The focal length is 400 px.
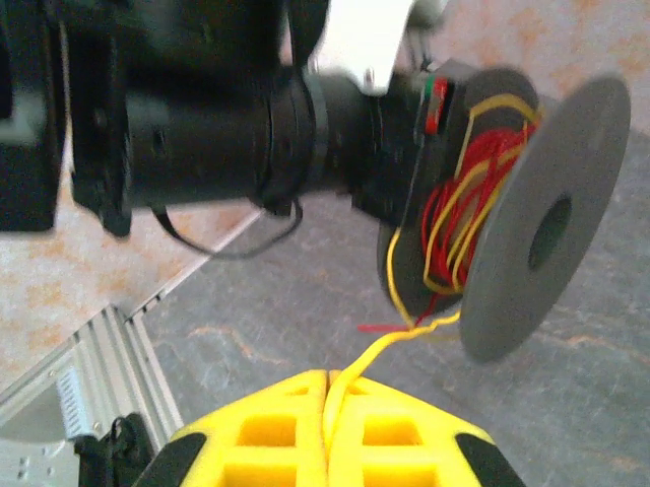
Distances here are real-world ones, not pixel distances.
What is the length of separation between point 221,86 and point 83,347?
0.685m

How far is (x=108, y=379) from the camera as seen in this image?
606mm

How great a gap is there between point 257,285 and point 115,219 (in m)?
0.463

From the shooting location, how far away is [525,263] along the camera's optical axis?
0.809 ft

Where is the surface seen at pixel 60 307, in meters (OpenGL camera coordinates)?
(-0.438, -0.110, -0.641)

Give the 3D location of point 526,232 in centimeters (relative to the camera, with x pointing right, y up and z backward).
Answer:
(11.6, 0.4, -23.3)

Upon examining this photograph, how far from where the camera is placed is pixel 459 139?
0.709ft

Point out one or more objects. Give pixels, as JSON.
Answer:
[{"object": "yellow strand", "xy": [379, 347]}]

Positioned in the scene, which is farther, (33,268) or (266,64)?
(33,268)

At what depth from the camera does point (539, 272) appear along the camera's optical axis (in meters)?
0.267

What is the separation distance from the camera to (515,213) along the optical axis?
8.44 inches

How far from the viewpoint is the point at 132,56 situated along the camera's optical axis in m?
0.109

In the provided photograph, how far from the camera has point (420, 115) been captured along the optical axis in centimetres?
16.3

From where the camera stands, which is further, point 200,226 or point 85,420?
point 200,226

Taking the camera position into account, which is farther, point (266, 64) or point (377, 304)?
point (377, 304)

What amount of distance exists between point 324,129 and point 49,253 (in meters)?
0.592

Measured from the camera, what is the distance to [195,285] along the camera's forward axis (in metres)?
0.643

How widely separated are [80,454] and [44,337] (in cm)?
35.2
